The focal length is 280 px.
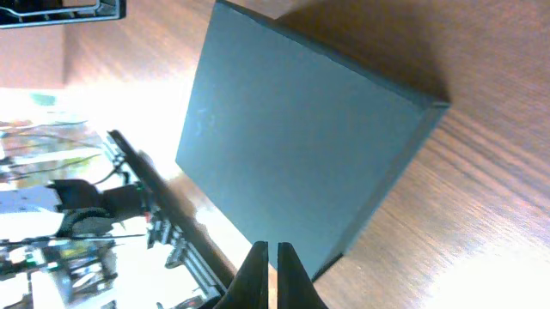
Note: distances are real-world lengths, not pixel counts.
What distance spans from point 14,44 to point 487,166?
1007 mm

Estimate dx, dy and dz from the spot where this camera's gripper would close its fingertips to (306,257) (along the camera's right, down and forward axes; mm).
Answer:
(28, 49, 131)

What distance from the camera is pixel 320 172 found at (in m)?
0.206

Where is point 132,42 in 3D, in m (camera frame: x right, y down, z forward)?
(-0.265, -0.211, 0.525)

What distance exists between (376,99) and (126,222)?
1.688 ft

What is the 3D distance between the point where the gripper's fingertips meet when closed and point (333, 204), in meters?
0.117

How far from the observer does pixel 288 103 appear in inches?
8.47

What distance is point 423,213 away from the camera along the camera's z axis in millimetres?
243

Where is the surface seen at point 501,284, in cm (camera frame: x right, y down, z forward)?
(17.8, 10.2, 21.4)

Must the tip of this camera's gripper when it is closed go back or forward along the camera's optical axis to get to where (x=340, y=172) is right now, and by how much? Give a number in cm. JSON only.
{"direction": "forward", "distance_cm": 10.1}

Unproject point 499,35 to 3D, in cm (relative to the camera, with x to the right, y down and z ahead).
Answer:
(16.0, -8.3, 19.5)

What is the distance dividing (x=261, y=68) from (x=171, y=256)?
396mm

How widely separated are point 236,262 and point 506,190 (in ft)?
1.113

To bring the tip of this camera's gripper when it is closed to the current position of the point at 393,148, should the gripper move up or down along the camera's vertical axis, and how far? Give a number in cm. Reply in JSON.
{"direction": "up", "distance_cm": 3.8}

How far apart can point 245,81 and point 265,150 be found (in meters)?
0.062

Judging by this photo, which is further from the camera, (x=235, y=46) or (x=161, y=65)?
(x=161, y=65)

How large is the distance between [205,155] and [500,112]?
0.253 m

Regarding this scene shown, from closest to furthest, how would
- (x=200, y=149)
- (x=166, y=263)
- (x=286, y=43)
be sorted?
1. (x=286, y=43)
2. (x=200, y=149)
3. (x=166, y=263)

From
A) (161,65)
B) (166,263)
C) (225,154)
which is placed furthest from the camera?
(166,263)

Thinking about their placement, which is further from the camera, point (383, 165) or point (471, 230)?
point (471, 230)

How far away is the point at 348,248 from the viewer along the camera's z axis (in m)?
0.293

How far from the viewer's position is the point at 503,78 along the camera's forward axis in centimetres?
19.7

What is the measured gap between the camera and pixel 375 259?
27.7 cm

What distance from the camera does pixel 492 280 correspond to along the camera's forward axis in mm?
217

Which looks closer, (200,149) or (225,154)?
(225,154)

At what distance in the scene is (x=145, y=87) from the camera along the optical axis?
0.516m

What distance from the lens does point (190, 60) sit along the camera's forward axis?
0.421m
